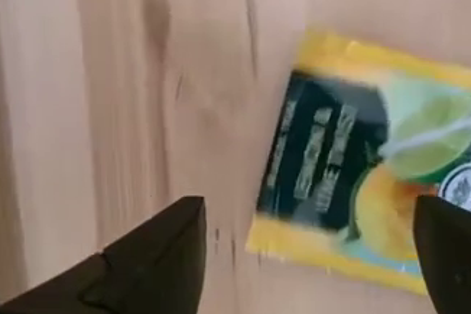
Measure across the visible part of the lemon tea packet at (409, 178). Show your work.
Physical size ≈ 6.5 cm
Endpoints: (382, 283), (439, 64)
Size in pixels = √((439 − 382)² + (283 − 64)²) = 226 px
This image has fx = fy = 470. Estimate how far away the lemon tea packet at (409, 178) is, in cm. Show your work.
Depth = focal length × physical size ÷ size in pixels = 470 × 6.5 ÷ 226 = 13.5 cm
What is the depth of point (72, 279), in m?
0.067
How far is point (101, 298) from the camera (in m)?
0.061
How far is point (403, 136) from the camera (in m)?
0.131
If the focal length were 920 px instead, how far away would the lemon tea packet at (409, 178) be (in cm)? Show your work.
Depth = focal length × physical size ÷ size in pixels = 920 × 6.5 ÷ 226 = 26.5 cm
